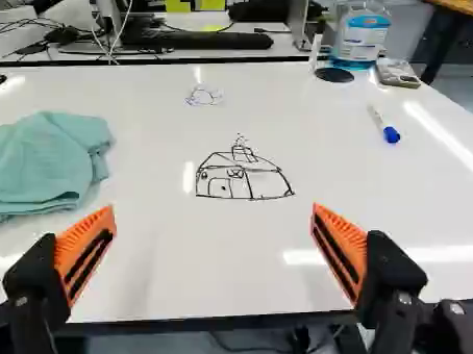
Prompt: Can the hand, opened 8cm, get around the black line drawing @ (243, 177)? Return JSON.
Response: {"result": false}

Prompt: Of the small bluish scribble @ (204, 96) and the black line drawing @ (243, 177), which lies nearer to the camera? Return JSON.
Response: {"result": "black line drawing"}

Prompt: What's the camera depth reading for the soft blue-green cloth towel @ (33, 171), in cm? Return JSON.
Response: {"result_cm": 29.0}

